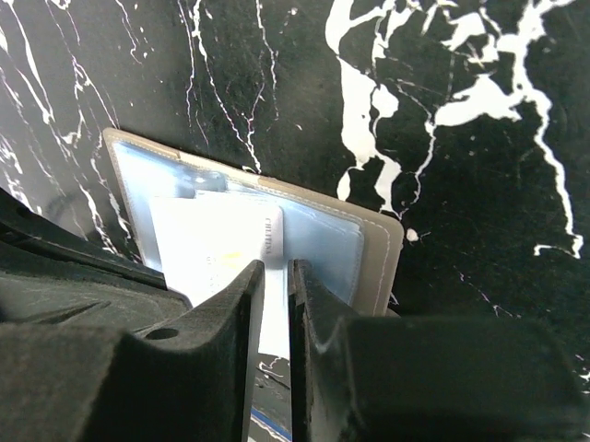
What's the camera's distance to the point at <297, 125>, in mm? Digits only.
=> 120
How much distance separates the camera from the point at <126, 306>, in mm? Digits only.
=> 157
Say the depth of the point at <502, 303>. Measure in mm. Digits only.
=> 112
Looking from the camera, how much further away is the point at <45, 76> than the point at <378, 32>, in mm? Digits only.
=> 105
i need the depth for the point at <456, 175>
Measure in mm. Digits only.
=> 99
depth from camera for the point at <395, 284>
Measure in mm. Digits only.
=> 132
